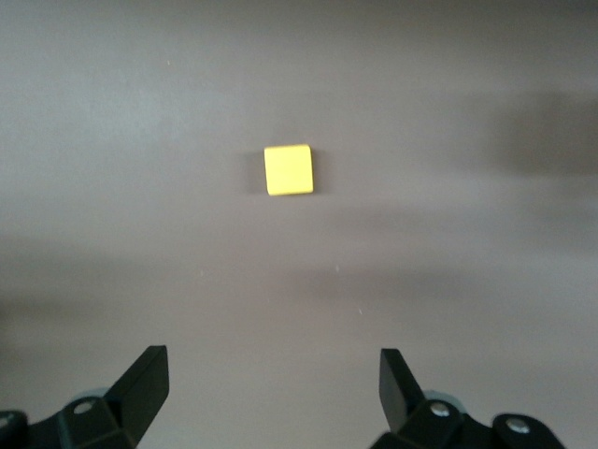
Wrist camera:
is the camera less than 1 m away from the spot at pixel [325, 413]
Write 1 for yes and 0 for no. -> 1
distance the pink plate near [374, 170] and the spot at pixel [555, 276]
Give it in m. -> not in this picture
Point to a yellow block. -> [288, 169]
